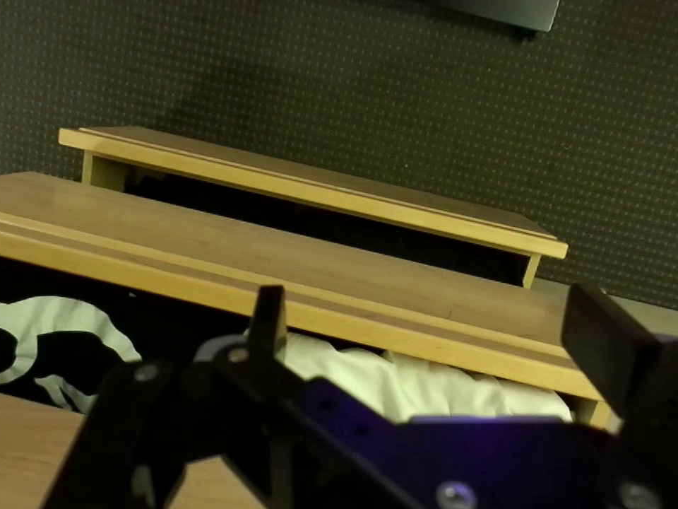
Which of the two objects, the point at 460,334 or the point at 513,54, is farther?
the point at 513,54

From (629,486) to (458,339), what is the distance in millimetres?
312

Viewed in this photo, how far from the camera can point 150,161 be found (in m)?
0.606

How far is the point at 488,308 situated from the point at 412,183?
0.896 meters

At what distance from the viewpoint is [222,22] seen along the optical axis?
1259 mm

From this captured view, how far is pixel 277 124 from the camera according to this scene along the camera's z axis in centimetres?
131.3

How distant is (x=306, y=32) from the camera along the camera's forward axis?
4.116 ft

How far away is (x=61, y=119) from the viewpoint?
1335 millimetres

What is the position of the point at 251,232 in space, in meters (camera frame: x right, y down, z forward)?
(-0.089, -0.022, 0.524)

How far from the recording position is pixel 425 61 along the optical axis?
4.127 feet

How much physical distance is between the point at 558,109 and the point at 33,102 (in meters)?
1.324

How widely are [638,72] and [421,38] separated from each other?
20.37 inches

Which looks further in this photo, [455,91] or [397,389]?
[455,91]

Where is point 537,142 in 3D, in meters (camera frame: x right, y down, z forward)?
(0.492, -0.277, 1.292)

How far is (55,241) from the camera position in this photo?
37.7 cm

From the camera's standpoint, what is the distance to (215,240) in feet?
1.552

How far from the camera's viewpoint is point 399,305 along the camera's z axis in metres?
0.418

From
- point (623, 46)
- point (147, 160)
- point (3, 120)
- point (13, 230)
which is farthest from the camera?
point (3, 120)

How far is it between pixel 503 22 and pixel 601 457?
132.4 cm

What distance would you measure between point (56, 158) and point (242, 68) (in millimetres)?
552

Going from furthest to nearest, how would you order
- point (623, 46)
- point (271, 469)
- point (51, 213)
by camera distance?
point (623, 46), point (51, 213), point (271, 469)

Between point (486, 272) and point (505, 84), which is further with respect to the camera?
point (505, 84)

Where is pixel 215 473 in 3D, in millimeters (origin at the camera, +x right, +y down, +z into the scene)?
(-78, 138, 325)
